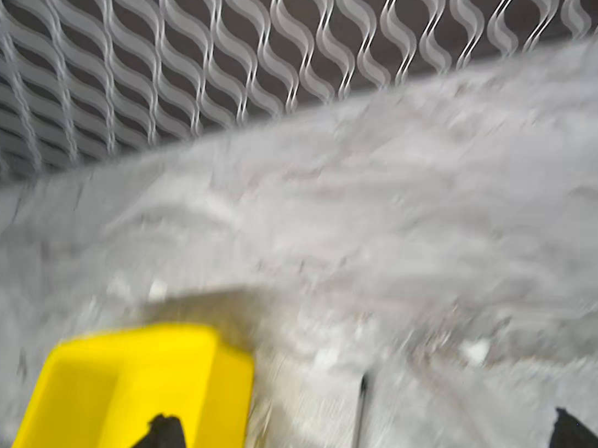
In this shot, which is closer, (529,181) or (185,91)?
(529,181)

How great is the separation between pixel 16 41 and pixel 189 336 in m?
0.469

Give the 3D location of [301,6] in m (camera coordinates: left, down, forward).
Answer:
(-0.007, -0.237, 0.440)

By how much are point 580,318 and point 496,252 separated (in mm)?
81

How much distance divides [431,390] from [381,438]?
0.053 metres

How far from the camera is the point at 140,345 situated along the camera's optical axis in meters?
0.338

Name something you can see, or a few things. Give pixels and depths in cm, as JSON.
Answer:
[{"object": "bin", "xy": [89, 421], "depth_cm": 39.1}]

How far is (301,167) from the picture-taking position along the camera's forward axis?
0.460m

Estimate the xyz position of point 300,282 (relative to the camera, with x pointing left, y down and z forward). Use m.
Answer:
(-0.005, 0.056, 0.383)

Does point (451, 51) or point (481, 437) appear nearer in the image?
point (481, 437)

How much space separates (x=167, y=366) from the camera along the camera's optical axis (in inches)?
15.32

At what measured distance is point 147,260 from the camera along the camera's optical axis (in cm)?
50.0

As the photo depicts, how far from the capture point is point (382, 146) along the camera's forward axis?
16.50 inches

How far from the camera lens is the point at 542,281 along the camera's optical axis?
27.3cm

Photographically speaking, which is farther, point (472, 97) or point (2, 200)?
point (2, 200)

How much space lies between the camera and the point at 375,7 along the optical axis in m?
0.422

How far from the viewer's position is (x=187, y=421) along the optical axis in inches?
11.15

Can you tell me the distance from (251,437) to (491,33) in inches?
19.07
